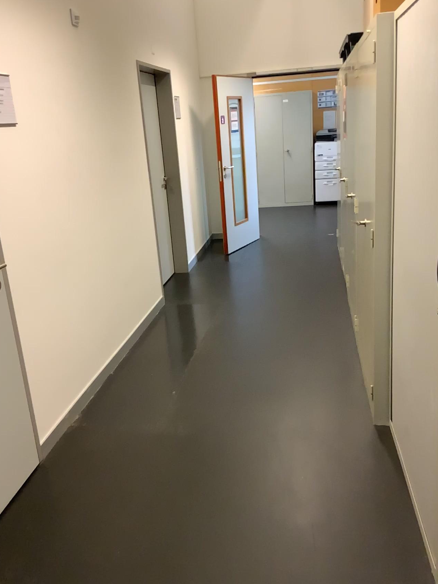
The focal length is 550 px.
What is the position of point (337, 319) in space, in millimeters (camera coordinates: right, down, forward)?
(921, 213, 4241)

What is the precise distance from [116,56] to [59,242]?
5.70 ft

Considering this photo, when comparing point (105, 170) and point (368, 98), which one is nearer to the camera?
point (368, 98)

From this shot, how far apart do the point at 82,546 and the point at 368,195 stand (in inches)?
82.7

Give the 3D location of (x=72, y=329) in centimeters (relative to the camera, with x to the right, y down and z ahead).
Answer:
(-82, 21, 307)

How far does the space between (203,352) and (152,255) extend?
1295 millimetres

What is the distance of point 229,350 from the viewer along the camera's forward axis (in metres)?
3.83

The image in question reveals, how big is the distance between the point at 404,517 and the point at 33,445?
1.68 meters

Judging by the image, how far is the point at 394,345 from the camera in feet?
7.67

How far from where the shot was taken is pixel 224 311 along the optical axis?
4.61 meters

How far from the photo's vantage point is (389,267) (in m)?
2.51

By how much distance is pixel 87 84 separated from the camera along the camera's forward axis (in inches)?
132

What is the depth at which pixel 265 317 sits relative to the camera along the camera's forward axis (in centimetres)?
442

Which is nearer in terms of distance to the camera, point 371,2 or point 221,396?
point 371,2

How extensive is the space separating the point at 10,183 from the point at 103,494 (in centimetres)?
143

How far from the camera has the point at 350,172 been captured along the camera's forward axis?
132 inches

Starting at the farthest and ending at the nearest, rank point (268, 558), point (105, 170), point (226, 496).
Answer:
point (105, 170) > point (226, 496) > point (268, 558)

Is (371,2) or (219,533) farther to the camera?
(371,2)

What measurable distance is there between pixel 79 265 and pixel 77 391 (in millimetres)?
727

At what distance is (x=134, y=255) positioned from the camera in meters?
4.19

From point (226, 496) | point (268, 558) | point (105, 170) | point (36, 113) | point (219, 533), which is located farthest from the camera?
point (105, 170)

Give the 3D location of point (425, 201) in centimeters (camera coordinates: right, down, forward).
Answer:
(63, -28, 166)

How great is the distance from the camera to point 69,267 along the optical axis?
3.05 meters
